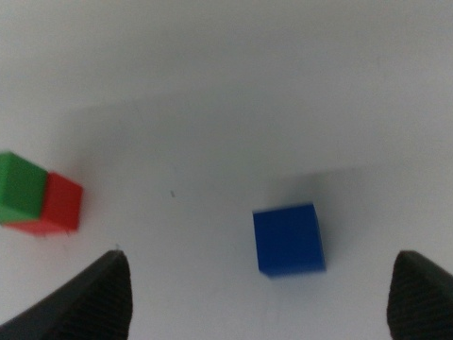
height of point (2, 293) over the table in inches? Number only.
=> 0
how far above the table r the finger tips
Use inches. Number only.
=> 11
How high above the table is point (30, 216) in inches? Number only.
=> 3
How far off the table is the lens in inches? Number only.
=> 15
